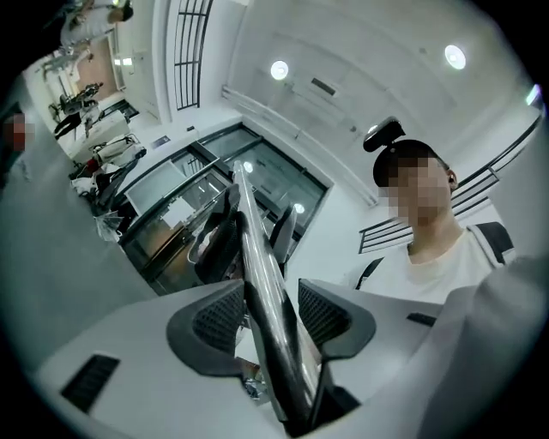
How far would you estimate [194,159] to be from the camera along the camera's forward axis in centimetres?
282.3

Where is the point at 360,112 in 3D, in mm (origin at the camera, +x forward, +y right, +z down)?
(2456, 2286, -2727)

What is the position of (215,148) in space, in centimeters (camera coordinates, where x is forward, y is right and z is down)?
(317.8, -157.1, -188.7)

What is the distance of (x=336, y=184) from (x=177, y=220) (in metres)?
4.056

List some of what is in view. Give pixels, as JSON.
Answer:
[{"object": "shiny tube", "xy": [256, 257]}]

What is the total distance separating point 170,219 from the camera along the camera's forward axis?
208.7 centimetres

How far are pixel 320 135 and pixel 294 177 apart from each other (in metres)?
1.513

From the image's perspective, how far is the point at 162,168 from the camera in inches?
94.31

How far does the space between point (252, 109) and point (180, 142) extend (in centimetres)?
244.9

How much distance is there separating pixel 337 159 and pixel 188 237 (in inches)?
162.94

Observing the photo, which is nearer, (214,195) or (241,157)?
(214,195)

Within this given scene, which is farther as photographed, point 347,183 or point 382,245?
point 347,183

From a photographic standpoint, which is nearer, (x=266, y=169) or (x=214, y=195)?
(x=214, y=195)

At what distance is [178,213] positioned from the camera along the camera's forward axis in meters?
2.187

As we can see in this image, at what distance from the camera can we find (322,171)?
354.2 cm

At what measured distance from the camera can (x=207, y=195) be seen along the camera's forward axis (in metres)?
2.496

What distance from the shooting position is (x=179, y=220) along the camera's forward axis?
2.142 meters

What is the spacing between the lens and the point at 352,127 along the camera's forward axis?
9.233 feet
